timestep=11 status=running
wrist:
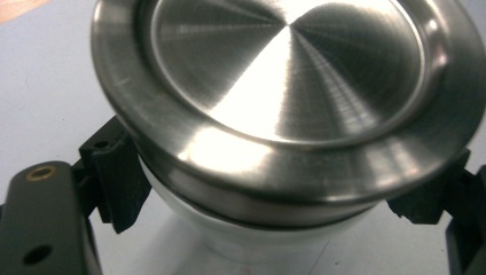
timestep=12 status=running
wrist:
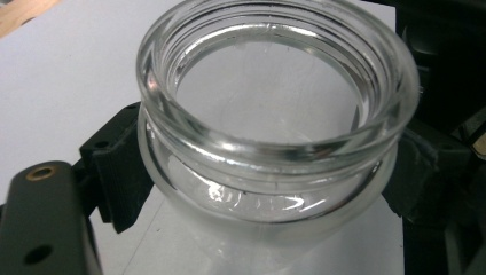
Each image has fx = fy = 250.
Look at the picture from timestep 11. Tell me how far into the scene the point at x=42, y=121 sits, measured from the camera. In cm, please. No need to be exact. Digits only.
16
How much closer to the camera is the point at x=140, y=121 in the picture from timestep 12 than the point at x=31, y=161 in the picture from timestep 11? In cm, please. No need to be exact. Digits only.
6
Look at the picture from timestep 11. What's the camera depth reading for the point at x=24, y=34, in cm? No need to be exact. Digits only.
21
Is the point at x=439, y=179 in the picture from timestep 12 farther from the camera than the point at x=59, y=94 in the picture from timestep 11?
no
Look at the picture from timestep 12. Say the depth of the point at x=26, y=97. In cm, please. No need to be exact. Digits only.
27
